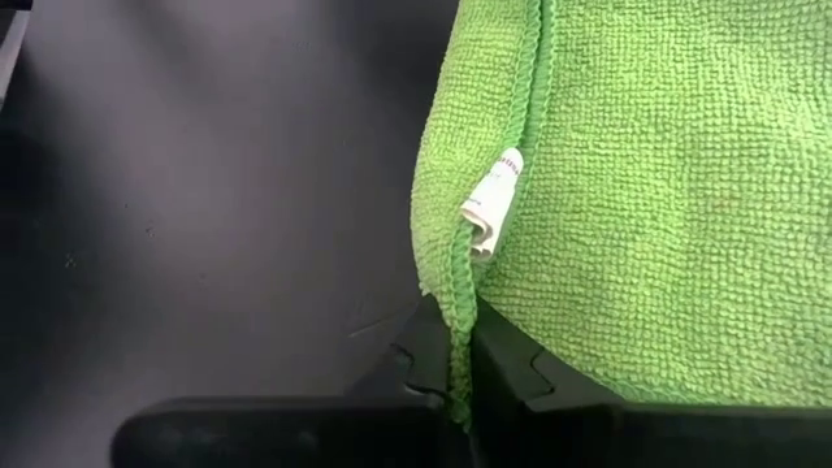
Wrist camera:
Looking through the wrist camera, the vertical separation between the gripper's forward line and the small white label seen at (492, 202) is 3.0 centimetres up.
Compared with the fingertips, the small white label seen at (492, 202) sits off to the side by 0.6 centimetres right.
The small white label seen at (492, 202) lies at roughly 9.2 centimetres from the camera.
